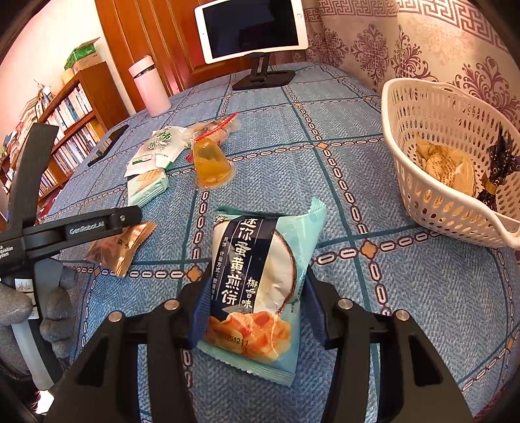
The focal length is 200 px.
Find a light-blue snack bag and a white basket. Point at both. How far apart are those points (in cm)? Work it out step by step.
Light-blue snack bag: pixel (262, 253), depth ≈ 9.8 cm
White basket: pixel (405, 119), depth ≈ 14.6 cm
Gap across the image ≈ 18.8 cm
Depth gap = 14.6 − 9.8 = 4.8 cm
Straight-line distance = √(gap across the image² + depth gap²) = √(18.8² + 4.8²) = 19.4 cm
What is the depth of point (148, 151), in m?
0.229
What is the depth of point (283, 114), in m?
0.265
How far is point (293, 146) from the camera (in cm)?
20.8
